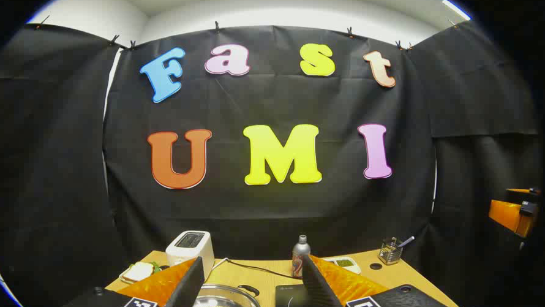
The spot at x=318, y=44 closer than 0.8 meters to the lens? Yes or no?
No

Is the distance from the camera to the spot at x=193, y=41 smaller than the distance from the camera to the spot at x=101, y=244? Yes or no?
No

The spot at x=387, y=227 is how far from the camera? Use m.
Approximately 0.790 meters

